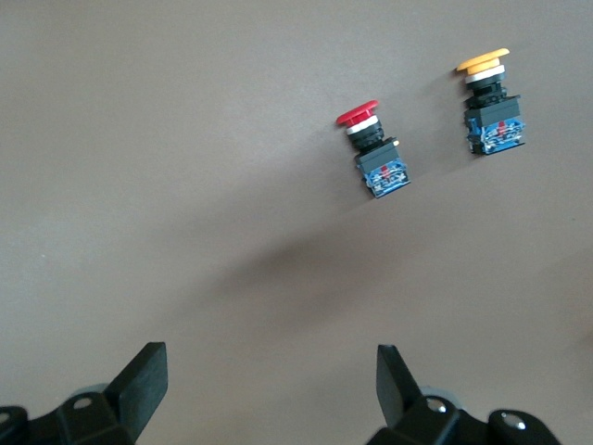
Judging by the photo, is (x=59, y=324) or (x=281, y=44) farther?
(x=59, y=324)

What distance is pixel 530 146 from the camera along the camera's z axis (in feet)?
1.064

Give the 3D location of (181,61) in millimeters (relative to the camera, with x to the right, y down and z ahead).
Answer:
(-105, -145, 318)

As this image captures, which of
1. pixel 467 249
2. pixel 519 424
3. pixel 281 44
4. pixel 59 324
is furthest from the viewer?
pixel 59 324

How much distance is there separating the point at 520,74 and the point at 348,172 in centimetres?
17.2

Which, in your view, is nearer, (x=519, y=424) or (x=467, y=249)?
(x=519, y=424)

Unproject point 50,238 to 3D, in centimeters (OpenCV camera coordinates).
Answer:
(-24.8, 1.5, 35.5)

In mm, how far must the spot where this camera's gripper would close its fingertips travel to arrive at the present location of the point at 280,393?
251

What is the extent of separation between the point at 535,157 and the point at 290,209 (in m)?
0.230

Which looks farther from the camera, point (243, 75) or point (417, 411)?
point (243, 75)

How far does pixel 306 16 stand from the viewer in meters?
0.307

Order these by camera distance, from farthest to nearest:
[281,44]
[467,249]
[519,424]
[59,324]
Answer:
[59,324] > [467,249] > [281,44] > [519,424]

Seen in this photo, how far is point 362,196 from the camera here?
1.107ft

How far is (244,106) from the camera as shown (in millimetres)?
324

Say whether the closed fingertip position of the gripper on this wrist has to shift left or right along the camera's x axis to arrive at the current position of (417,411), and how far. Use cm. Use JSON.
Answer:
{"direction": "right", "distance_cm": 4.5}

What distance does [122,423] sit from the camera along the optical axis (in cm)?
11.4

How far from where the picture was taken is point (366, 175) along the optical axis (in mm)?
308

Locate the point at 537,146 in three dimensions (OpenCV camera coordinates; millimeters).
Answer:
(218, -70, 324)

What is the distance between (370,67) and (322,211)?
13.5cm

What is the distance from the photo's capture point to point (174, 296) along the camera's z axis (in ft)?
1.193

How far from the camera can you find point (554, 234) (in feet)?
1.116

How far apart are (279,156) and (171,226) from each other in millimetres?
125

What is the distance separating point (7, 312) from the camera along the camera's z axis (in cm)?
37.3

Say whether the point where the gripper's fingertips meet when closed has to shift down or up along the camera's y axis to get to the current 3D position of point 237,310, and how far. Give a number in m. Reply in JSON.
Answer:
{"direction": "down", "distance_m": 0.028}

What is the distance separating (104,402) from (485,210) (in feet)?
1.099

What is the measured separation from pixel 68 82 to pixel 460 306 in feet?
1.409

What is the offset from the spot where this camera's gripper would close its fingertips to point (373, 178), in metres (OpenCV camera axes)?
(0.075, -0.099, 0.143)
